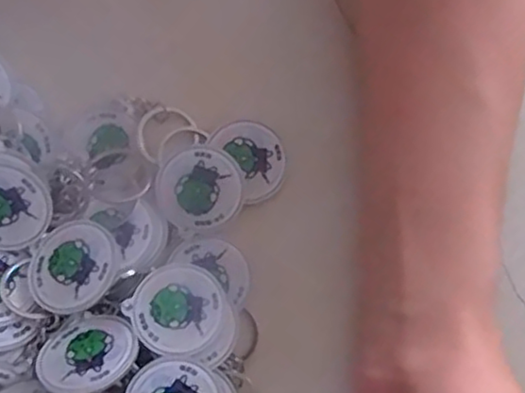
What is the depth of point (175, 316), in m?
0.238
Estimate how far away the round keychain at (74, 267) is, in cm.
23.4
